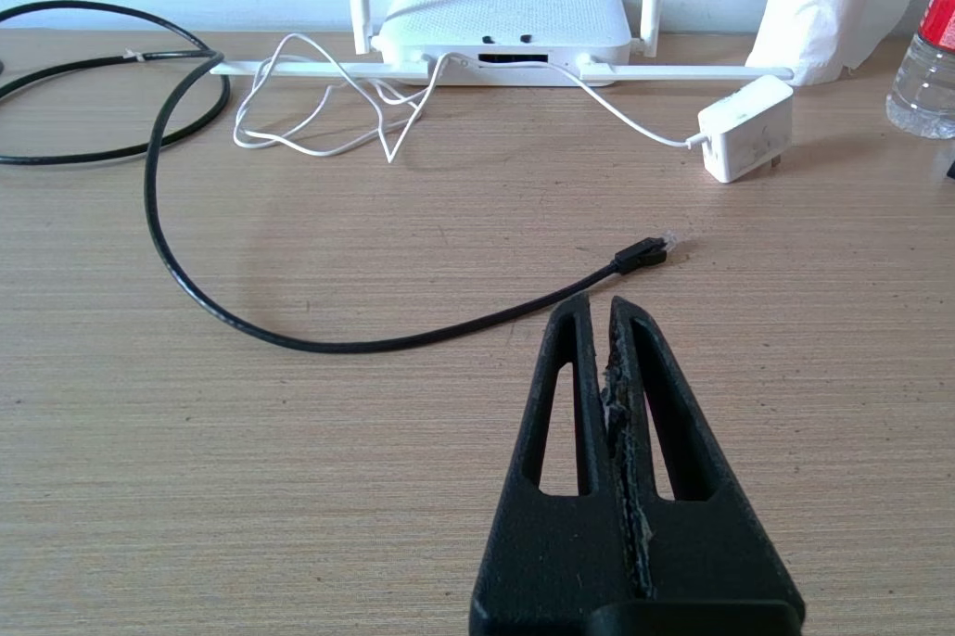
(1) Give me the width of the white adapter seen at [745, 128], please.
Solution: 6.6 cm.
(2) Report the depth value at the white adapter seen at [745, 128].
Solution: 40.6 cm.
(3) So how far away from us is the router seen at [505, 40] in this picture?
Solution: 50.0 cm.
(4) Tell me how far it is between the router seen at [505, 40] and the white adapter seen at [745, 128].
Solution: 22.1 cm.
